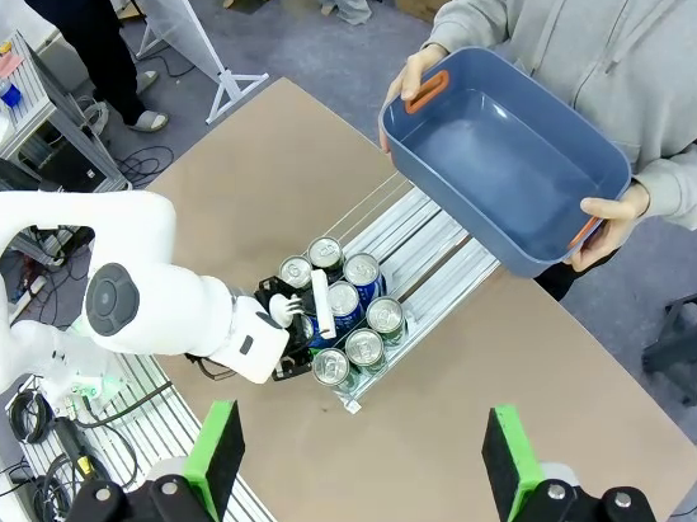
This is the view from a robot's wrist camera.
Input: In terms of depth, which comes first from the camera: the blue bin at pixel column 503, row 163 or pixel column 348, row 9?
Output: The blue bin at pixel column 503, row 163.
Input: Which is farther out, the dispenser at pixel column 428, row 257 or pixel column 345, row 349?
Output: The dispenser at pixel column 428, row 257.
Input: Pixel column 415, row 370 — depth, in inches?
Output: 28.5 inches.
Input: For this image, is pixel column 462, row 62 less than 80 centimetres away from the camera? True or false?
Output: True.
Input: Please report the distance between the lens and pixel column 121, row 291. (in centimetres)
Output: 36.7 centimetres.
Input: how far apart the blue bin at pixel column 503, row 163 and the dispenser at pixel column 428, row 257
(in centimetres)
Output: 23.0 centimetres.
